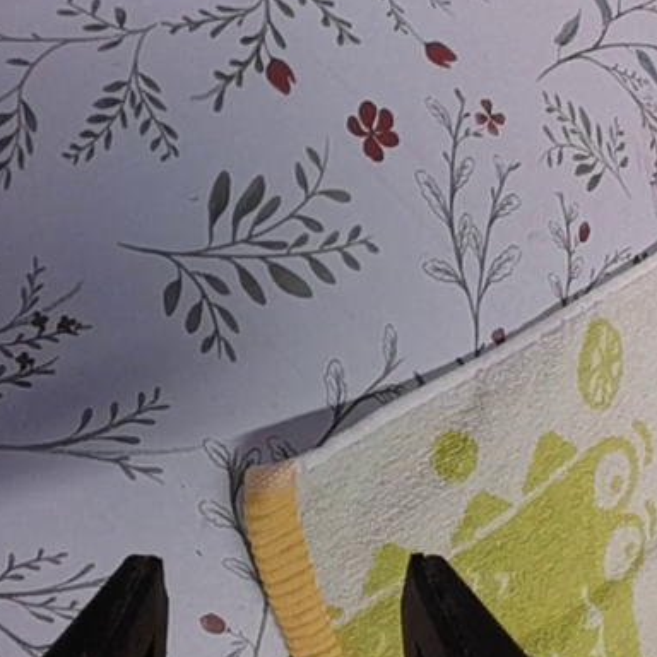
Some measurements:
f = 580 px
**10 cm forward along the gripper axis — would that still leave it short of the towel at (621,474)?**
No.

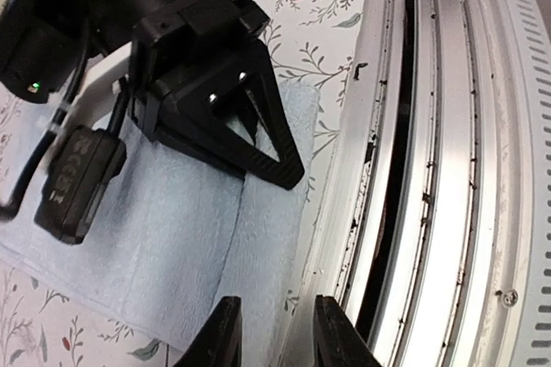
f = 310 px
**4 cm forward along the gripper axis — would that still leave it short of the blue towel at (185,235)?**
Yes.

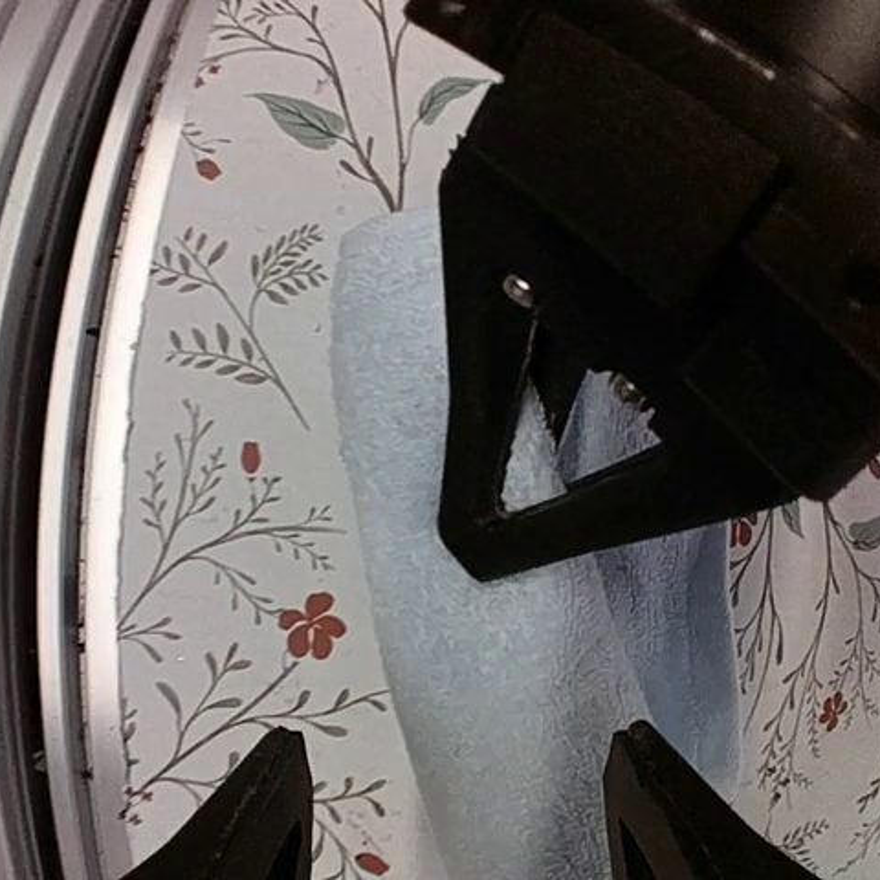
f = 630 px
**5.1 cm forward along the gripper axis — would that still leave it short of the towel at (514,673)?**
No.

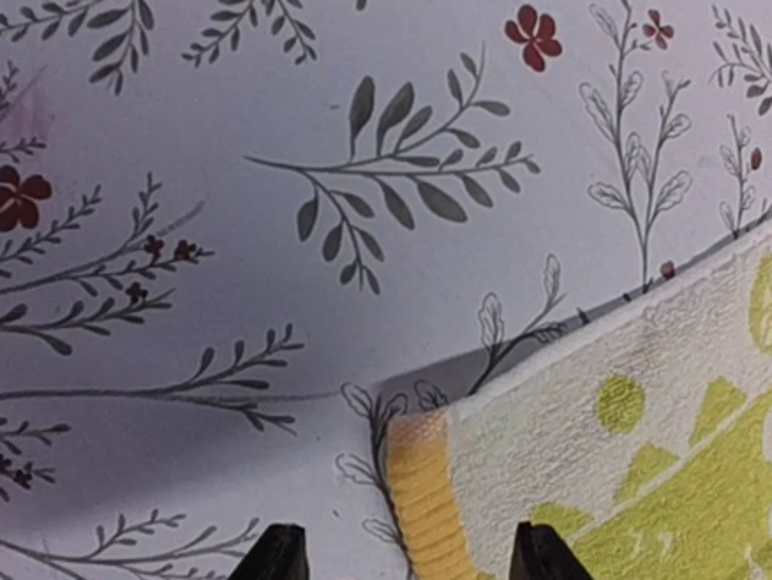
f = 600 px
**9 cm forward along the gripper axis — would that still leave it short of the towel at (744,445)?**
No.

